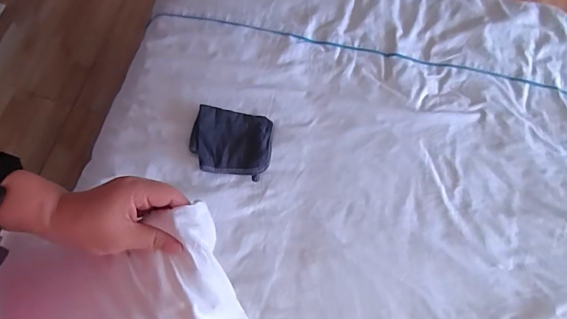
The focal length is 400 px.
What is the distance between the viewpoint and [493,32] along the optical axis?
0.885 metres

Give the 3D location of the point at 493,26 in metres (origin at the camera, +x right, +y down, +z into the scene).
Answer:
(0.431, -0.278, 0.887)

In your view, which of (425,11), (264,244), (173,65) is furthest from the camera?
(425,11)

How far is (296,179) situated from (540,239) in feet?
1.436

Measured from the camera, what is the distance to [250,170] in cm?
74.6

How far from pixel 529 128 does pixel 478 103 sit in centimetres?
10.4

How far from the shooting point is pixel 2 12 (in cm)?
143.8

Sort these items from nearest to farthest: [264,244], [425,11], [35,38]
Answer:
1. [264,244]
2. [425,11]
3. [35,38]

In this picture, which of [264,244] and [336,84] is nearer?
[264,244]

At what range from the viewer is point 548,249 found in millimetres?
774

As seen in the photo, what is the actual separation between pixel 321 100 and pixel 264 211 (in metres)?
0.250

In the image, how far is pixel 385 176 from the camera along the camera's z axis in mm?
786

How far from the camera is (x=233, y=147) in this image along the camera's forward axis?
0.746 m

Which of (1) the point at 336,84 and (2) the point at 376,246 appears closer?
(2) the point at 376,246

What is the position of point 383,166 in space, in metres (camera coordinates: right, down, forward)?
(0.186, 0.012, 0.792)

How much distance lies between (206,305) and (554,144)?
0.760 m

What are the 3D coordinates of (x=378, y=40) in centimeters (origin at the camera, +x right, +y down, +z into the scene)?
(19.6, -25.1, 86.9)

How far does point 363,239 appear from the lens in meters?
0.735

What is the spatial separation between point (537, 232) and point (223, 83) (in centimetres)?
63.5

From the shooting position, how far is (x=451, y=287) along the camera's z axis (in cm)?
73.3

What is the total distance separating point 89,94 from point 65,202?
4.132ft

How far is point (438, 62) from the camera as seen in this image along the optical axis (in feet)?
2.863

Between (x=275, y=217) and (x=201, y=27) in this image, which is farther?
(x=201, y=27)
